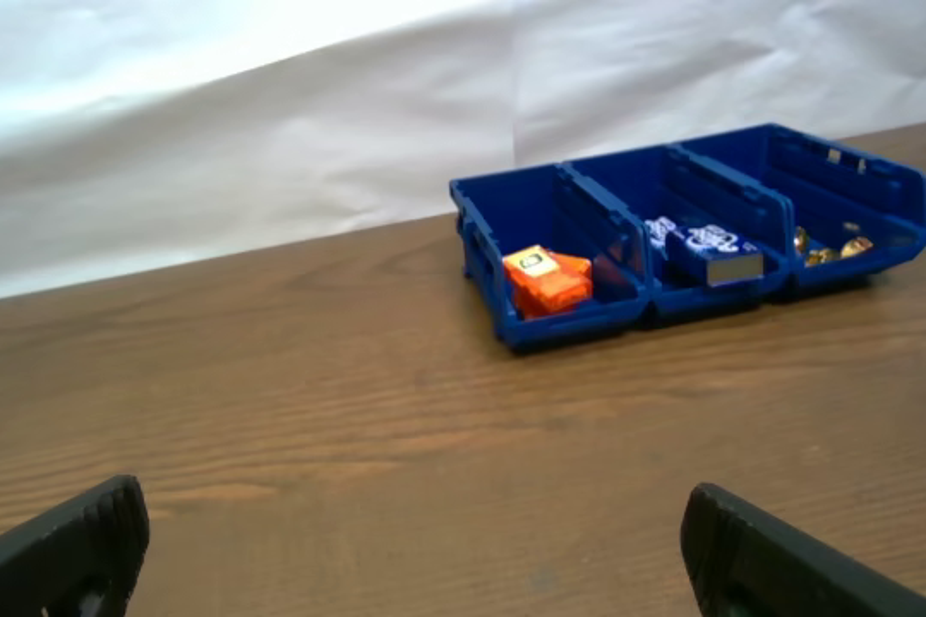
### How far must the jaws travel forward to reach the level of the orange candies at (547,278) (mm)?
300 millimetres

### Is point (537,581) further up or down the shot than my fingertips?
down

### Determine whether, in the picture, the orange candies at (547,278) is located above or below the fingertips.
above

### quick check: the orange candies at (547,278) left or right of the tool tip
right

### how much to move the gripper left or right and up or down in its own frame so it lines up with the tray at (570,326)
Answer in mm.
96 millimetres to the right and 105 millimetres down

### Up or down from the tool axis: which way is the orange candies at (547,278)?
down

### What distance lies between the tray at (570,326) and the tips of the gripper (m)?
0.305 metres

